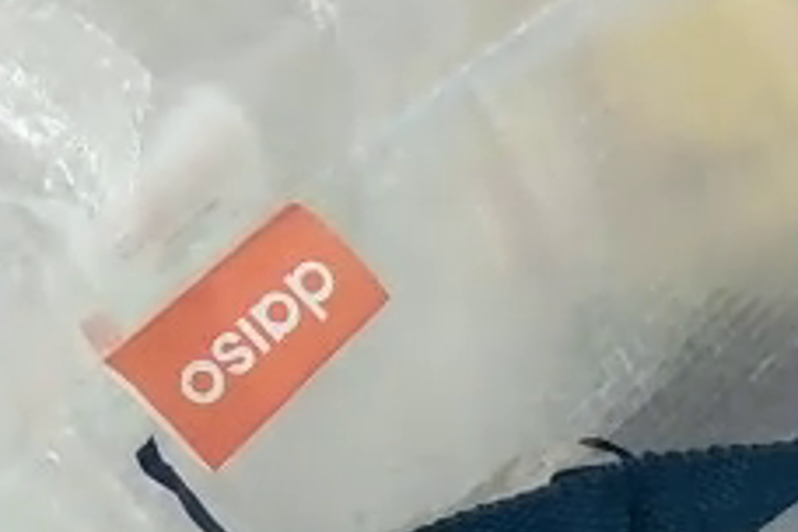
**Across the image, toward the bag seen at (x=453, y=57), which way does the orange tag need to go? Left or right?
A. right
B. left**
A

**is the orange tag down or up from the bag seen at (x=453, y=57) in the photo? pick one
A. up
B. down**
B

